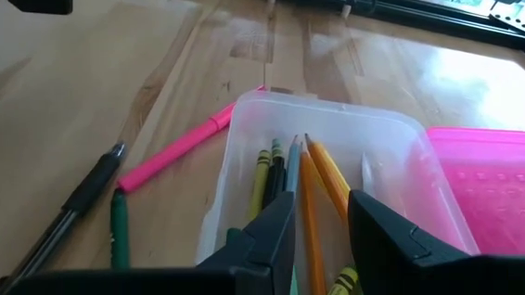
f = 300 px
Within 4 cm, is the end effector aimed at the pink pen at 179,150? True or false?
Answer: False
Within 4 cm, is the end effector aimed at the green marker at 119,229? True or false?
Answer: False
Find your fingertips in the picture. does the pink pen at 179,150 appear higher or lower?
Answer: Higher
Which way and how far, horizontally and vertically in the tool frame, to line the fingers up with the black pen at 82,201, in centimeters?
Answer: 12.1 cm to the left and 2.5 cm down
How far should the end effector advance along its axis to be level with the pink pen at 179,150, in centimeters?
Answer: 8.7 cm
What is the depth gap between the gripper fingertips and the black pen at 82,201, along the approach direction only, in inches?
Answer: 1.7 in
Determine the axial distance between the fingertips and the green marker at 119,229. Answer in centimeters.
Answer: 3.5 cm
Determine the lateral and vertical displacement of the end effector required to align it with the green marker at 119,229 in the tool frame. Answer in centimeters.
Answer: 9.9 cm to the left and 3.6 cm down
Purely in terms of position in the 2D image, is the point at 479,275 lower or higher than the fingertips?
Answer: Lower
